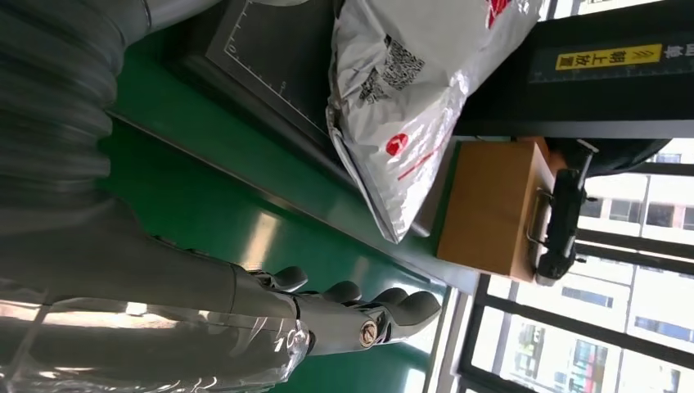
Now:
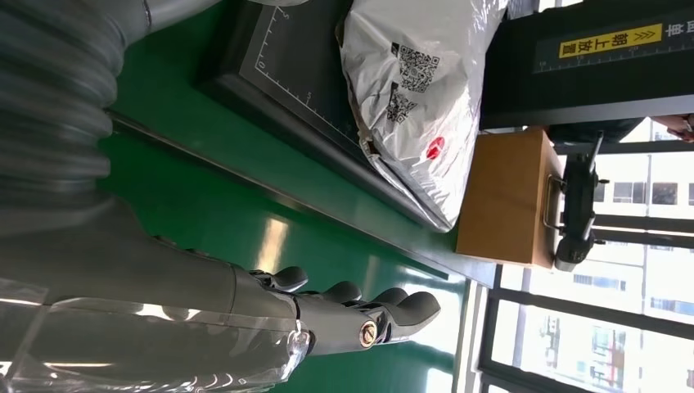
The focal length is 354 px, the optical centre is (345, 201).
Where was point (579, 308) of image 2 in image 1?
[563, 321]
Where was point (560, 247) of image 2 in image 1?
[541, 262]
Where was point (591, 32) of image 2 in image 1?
[590, 46]
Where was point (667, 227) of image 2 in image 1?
[659, 249]
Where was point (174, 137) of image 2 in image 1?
[133, 116]
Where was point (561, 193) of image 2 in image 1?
[549, 207]
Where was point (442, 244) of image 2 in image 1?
[422, 248]
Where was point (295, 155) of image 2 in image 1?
[268, 146]
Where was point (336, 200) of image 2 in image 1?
[310, 195]
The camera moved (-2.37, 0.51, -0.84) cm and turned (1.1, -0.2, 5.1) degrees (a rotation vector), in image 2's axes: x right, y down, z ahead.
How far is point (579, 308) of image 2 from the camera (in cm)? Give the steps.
In image 1: (563, 321)
Lens distortion: small
Without the rotation = (563, 321) rotated by (-1.1, 0.2, -5.1) degrees = (576, 309)
Disparity in x = 576 − 579 = -3 px, too small to triangulate
Estimated depth ≈ 260.2 cm
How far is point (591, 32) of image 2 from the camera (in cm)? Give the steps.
In image 1: (590, 46)
Lens distortion: small
Without the rotation = (590, 46) rotated by (-1.1, 0.2, -5.1) degrees = (575, 33)
Disparity in x = 575 − 591 = -16 px
Pixels from centre = 575 − 345 = 230 px
Depth = (focal length × move right − pixels from centre × move ahead) / disparity = (354 × (-2.37) − 230 × (-0.84)) / (-16) = (-838.98 − (-193.2)) / (-16) = -645.78 / (-16) = 40.4 cm
